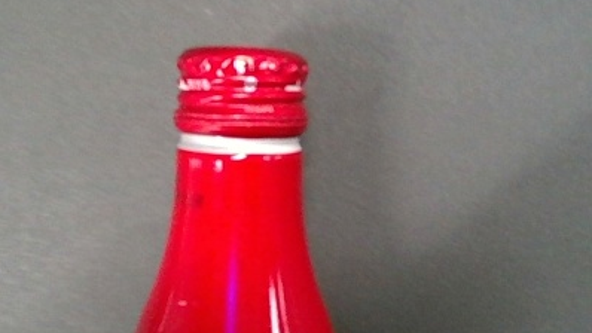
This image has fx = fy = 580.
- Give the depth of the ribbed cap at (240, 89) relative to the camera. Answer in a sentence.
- The z-distance from the camera to the ribbed cap at (240, 89) is 10.7 cm.
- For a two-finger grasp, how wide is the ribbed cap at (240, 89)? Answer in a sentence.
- The breadth of the ribbed cap at (240, 89) is about 1.7 cm.
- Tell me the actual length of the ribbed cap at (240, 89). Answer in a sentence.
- The true length of the ribbed cap at (240, 89), not its pixel size, is 2.4 cm.
